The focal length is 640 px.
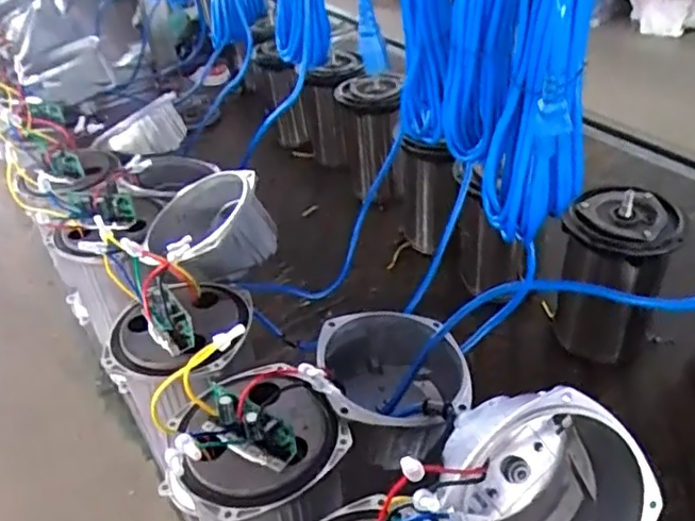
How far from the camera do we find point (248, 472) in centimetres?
48.5

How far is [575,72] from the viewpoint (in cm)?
51.3

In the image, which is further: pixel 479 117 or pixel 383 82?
pixel 383 82

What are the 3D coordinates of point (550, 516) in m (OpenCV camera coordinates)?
(0.151, 0.191, 0.471)

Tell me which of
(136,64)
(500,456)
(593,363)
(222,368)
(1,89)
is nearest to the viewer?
(500,456)

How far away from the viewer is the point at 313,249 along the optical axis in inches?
43.53

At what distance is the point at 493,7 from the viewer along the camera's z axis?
0.567 metres

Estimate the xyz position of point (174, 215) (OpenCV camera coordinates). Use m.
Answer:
(-0.211, -0.055, 0.779)

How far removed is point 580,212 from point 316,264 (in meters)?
0.463

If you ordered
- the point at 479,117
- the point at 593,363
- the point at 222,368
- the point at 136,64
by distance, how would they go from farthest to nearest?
1. the point at 136,64
2. the point at 593,363
3. the point at 479,117
4. the point at 222,368

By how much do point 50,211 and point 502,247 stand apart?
0.621m

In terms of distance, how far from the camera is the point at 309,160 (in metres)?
1.384

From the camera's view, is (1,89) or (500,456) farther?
(1,89)

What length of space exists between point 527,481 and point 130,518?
68.80 inches

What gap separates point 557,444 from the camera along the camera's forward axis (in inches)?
18.68

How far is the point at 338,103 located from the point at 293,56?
24.6cm

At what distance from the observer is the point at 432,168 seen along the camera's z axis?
98.8cm

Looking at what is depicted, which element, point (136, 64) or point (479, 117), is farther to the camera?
point (136, 64)

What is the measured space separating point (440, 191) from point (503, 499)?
24.95 inches

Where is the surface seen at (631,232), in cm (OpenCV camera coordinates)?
(33.8, -3.4, 75.0)

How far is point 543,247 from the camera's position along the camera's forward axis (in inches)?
39.45

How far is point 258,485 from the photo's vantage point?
0.477 metres

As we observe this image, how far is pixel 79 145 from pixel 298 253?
0.380 meters
